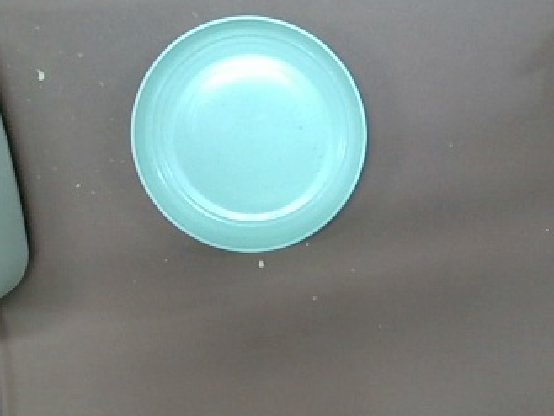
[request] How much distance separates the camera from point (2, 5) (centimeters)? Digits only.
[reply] 55.4
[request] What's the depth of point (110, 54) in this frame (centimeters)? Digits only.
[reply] 55.9
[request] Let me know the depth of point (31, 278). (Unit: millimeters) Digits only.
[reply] 601
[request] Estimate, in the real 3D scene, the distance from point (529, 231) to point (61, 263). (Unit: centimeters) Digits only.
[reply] 42.3
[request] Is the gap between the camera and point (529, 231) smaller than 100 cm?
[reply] Yes
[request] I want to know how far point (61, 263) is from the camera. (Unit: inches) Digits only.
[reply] 23.5
